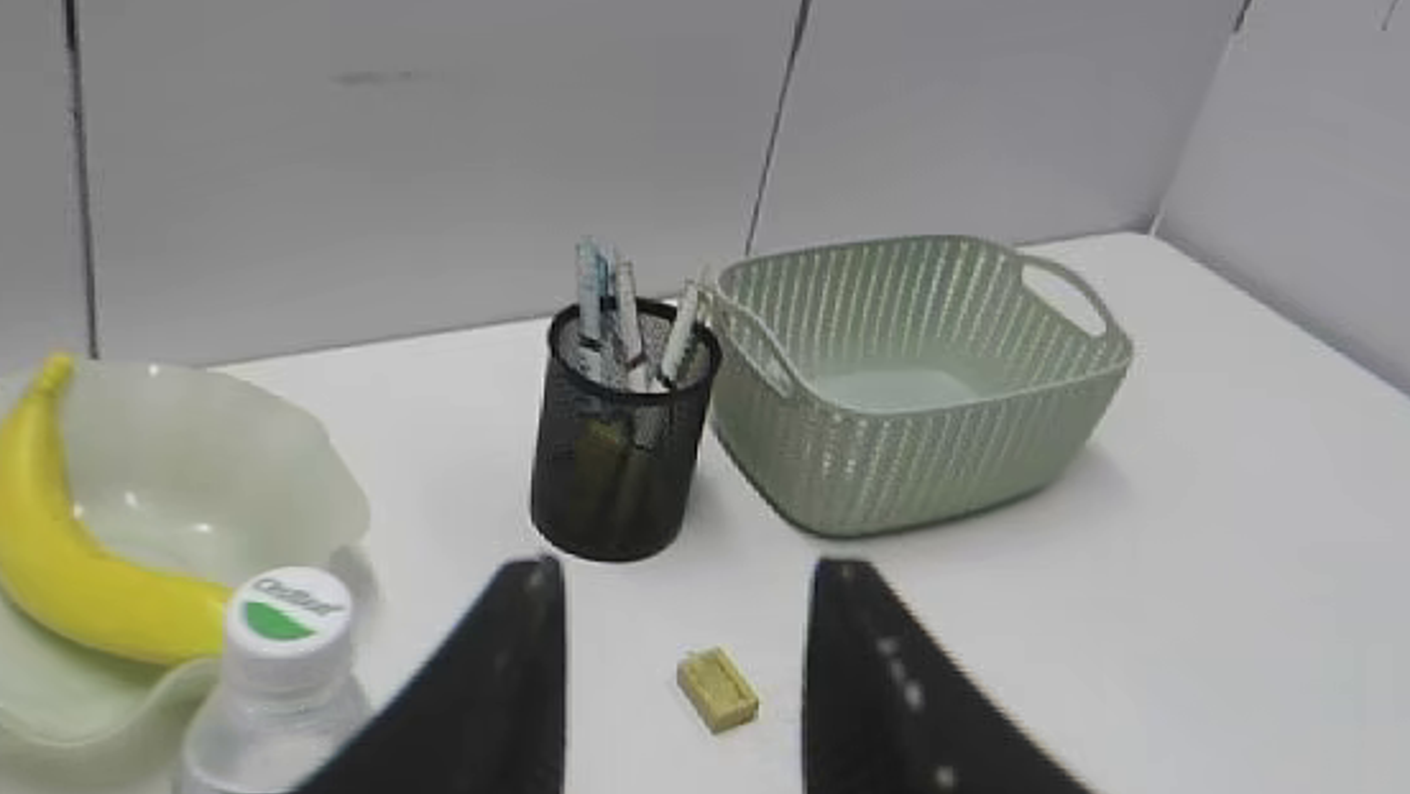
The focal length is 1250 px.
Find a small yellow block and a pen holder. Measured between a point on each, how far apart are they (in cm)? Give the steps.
Small yellow block: pixel (721, 695), depth ≈ 51.7 cm
Pen holder: pixel (614, 465), depth ≈ 56.2 cm
Gap in the image plane ≈ 10.0 cm
Depth gap = 56.2 - 51.7 = 4.5 cm
Distance = √(gap in the image plane² + depth gap²) = √(10.0² + 4.5²) = 11.0 cm
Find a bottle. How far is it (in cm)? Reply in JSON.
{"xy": [284, 703], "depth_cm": 31.2}
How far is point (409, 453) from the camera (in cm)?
63.7
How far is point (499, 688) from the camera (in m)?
0.091
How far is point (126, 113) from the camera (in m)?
0.585
